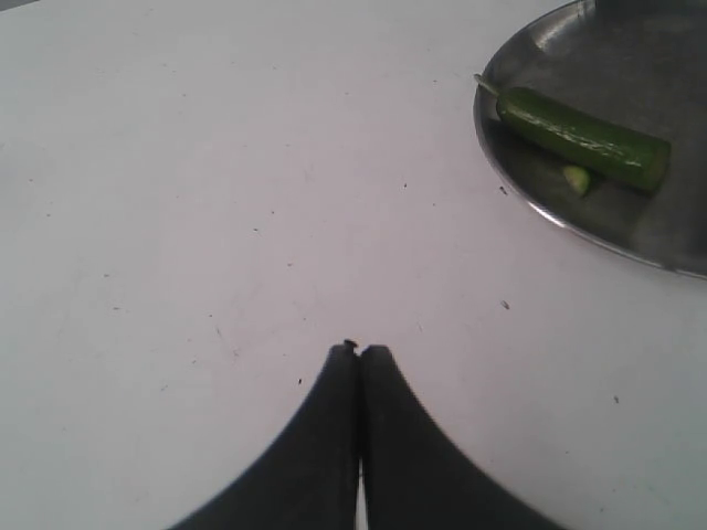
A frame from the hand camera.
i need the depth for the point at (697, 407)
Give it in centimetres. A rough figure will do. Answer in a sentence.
The point at (697, 407) lies at roughly 20 cm from the camera.
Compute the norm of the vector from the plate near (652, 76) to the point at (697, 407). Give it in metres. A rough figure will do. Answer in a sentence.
Measured point to point, the plate near (652, 76) and the point at (697, 407) are 0.22 m apart.
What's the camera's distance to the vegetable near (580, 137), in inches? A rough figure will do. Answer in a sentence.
From the viewpoint of this photo, the vegetable near (580, 137) is 11 in away.
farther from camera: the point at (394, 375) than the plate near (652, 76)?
no
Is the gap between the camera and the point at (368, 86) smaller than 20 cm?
no
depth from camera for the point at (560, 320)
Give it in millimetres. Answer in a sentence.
The point at (560, 320) lies at roughly 236 mm from the camera.
